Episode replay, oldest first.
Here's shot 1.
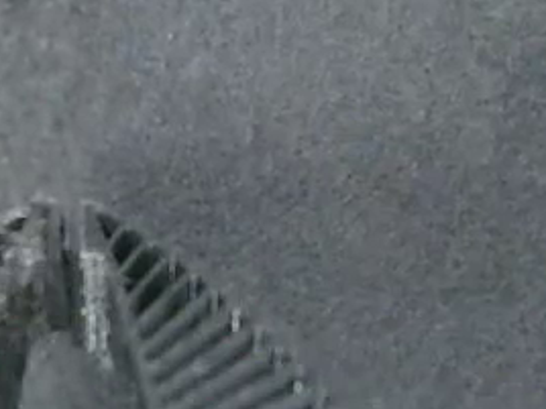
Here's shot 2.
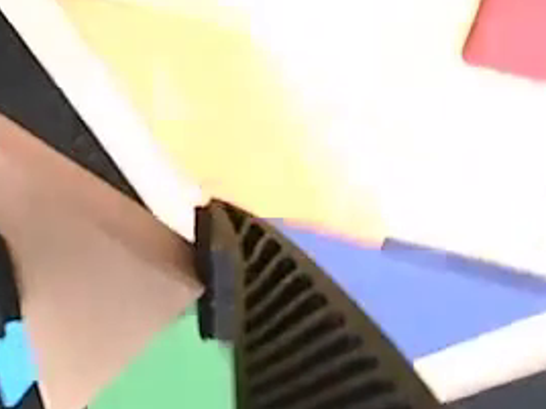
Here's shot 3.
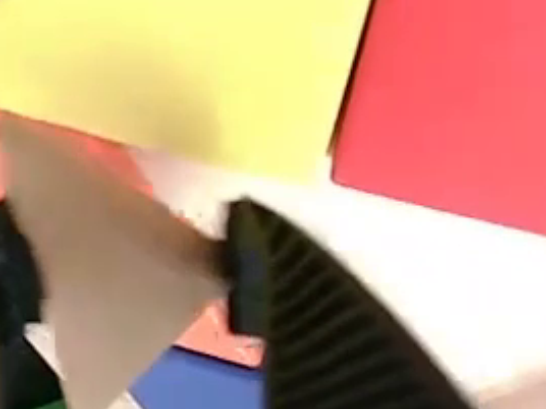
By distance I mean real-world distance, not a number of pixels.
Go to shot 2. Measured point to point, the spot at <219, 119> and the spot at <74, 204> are 6.2cm apart.
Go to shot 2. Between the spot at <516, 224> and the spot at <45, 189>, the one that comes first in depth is the spot at <45, 189>.
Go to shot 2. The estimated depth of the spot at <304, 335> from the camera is 10.6cm.
